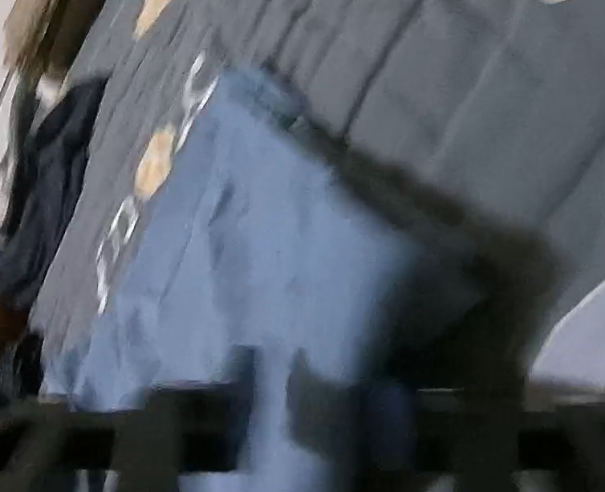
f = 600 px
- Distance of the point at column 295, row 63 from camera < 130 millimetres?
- no
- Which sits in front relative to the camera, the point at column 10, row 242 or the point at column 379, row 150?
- Pretty sure it's the point at column 379, row 150.
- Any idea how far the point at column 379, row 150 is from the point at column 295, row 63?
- Around 107 millimetres.
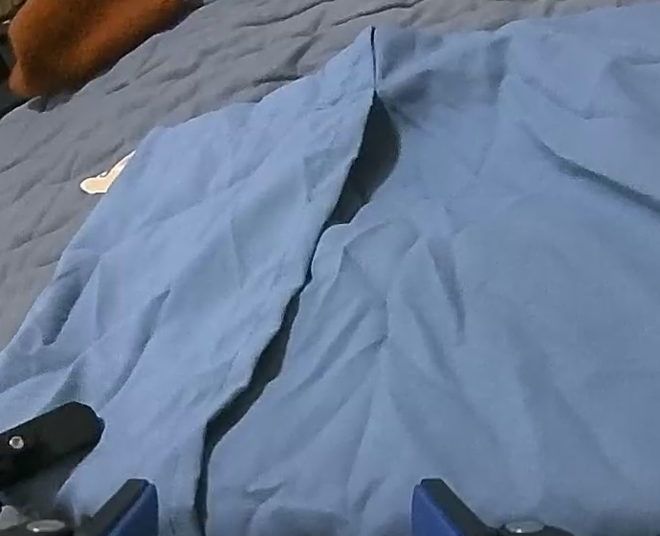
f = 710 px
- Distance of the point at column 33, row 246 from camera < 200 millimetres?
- no
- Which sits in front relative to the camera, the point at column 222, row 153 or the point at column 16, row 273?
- Pretty sure it's the point at column 222, row 153.
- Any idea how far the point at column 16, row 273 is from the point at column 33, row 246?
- Around 21 millimetres.
